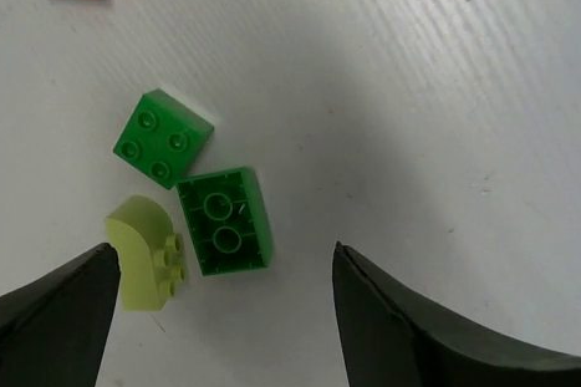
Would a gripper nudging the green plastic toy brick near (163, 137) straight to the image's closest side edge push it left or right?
left
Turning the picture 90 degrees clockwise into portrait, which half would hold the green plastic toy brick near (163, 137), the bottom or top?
top
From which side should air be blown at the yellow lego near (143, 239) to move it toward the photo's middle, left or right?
left
